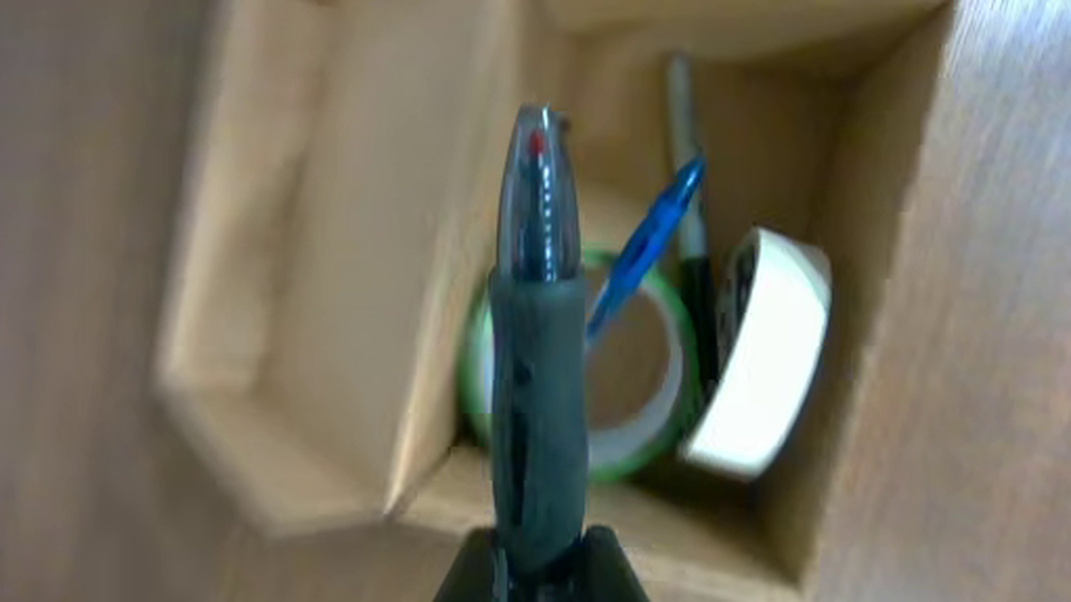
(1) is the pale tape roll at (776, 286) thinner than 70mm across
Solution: yes
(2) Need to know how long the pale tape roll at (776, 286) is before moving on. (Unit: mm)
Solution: 84mm
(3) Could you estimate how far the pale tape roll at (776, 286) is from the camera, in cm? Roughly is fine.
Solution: 22cm
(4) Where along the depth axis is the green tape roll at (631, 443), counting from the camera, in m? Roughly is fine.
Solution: 0.27m
